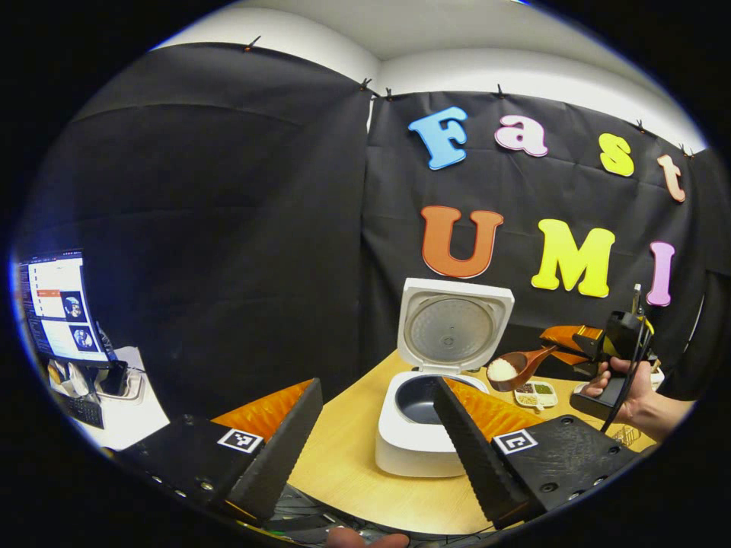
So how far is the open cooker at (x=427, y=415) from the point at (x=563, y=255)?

73.3 centimetres.

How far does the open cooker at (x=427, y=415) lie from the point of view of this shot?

43.2 centimetres.

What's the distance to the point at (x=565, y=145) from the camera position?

55.8 centimetres.

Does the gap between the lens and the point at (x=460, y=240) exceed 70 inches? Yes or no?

No.

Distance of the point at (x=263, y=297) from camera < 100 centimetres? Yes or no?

Yes.

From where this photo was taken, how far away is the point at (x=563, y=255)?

63.8 centimetres.

